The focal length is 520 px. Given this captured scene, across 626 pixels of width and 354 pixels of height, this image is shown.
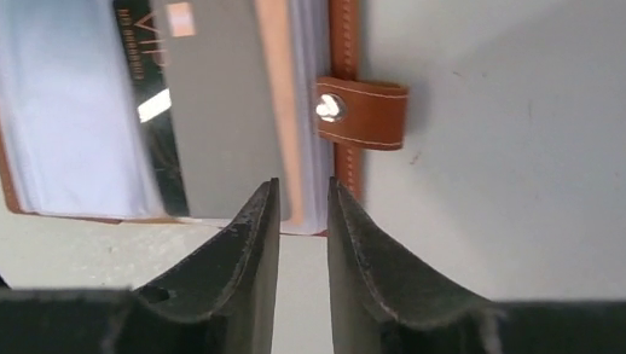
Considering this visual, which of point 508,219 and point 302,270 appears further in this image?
point 302,270

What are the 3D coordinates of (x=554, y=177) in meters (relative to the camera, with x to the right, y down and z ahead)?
(0.081, 0.000, 0.176)

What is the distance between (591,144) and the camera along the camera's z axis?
0.554 feet

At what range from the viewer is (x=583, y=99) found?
164 mm

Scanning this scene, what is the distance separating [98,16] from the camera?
177mm

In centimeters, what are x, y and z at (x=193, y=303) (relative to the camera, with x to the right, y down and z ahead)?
(-1.6, 1.7, 7.1)

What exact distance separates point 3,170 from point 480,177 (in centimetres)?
19.8

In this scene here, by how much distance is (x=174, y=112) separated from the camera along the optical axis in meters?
0.183

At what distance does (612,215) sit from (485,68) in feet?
0.220

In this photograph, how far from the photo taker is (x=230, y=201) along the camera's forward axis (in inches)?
7.56

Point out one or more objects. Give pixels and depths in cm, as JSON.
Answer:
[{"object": "black credit card marked VIP", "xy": [163, 150], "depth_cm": 19.1}]

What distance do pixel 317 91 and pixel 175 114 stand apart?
0.052 m

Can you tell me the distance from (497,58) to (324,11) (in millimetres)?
57

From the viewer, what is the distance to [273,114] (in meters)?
0.173

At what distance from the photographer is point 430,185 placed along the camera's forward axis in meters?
0.188

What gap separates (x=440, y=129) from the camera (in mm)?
178

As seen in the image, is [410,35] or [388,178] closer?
[410,35]
